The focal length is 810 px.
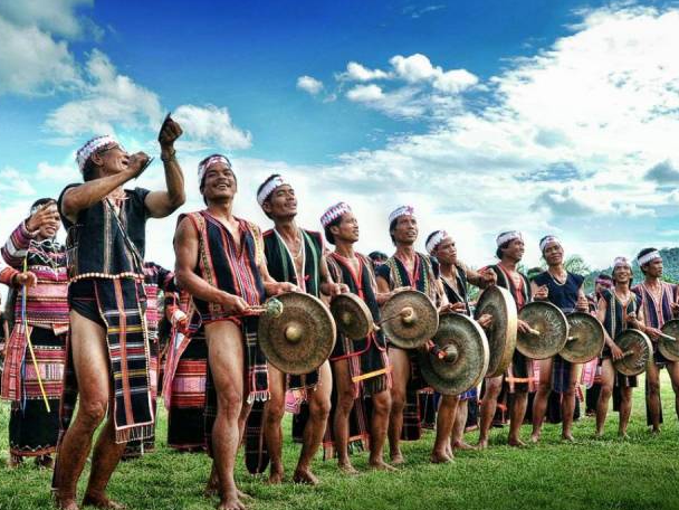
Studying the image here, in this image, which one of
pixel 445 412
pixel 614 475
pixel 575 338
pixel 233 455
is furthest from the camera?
pixel 575 338

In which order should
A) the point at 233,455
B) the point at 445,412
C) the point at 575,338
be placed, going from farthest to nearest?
1. the point at 575,338
2. the point at 445,412
3. the point at 233,455

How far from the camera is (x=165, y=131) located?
5525mm

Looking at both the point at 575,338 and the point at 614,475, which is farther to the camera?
the point at 575,338

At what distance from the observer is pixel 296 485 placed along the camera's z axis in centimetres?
644

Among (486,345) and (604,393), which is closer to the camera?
(486,345)

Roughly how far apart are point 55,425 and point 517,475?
4.47 metres

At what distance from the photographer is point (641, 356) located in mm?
10633

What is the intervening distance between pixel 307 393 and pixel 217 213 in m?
1.89

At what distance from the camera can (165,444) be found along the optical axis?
9.59m

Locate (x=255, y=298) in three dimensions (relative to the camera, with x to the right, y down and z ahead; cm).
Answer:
(-63, 32, 600)

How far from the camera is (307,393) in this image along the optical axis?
7.06 meters

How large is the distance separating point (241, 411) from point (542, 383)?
528 centimetres

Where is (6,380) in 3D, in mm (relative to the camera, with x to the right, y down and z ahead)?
(-3375, 1272, 8174)

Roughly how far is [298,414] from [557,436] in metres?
3.39

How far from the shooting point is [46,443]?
26.1 ft

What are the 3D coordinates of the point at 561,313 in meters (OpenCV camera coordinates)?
(2.62, 0.69, 9.52)

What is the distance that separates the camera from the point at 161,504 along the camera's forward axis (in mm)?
5863

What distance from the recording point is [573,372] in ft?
33.8

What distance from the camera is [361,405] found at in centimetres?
895

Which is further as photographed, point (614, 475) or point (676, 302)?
point (676, 302)

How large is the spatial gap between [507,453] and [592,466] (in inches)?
49.9

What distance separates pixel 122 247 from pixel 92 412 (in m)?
1.13
